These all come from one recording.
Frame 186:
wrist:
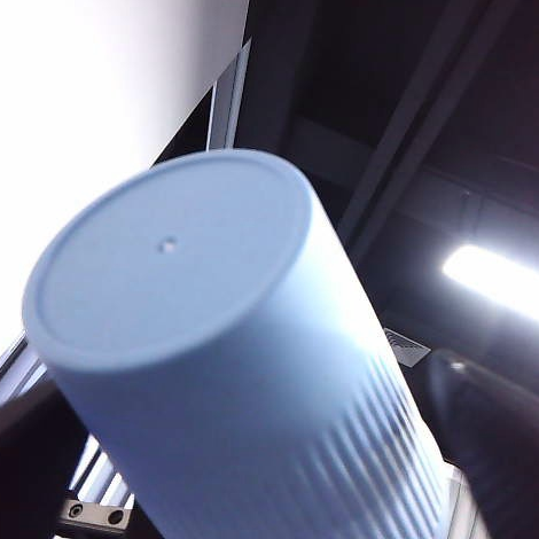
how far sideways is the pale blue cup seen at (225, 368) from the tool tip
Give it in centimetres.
Left 0.6 centimetres
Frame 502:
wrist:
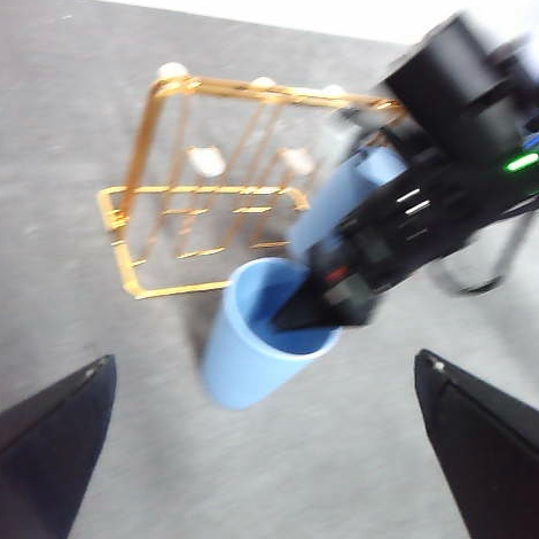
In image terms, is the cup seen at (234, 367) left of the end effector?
Yes
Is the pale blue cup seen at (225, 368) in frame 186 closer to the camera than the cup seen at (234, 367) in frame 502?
Yes
